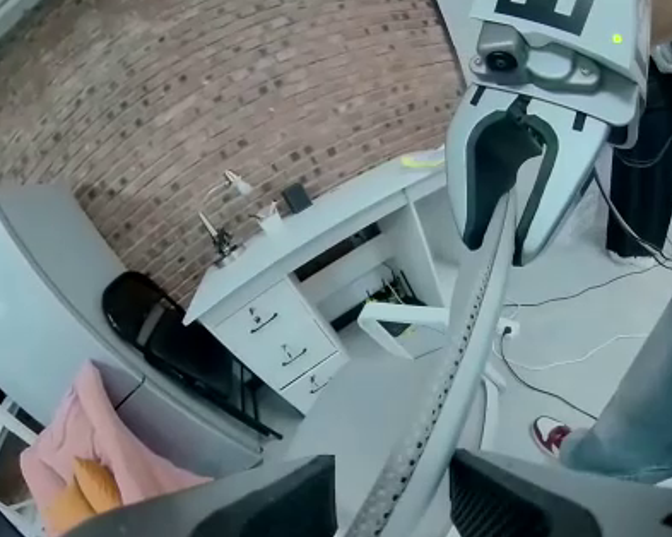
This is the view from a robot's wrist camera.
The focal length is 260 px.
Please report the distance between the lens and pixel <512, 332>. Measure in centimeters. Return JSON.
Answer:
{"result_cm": 93.9}
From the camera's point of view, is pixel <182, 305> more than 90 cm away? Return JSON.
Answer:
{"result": true}
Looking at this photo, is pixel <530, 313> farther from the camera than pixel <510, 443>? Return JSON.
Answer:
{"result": true}
